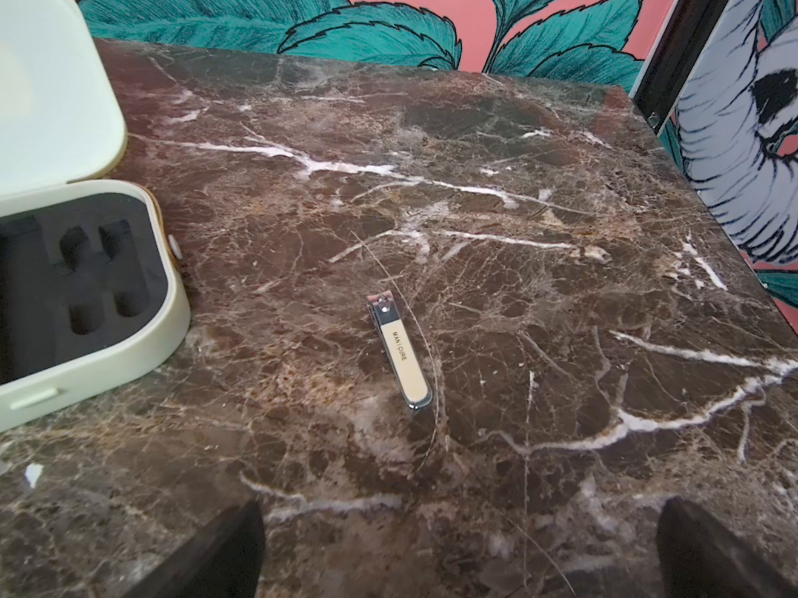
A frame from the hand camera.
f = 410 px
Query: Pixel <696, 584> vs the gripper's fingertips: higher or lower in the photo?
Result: lower
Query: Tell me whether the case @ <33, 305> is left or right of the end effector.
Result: left
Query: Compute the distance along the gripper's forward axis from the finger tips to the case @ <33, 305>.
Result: 77 millimeters
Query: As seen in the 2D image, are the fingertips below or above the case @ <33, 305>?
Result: below
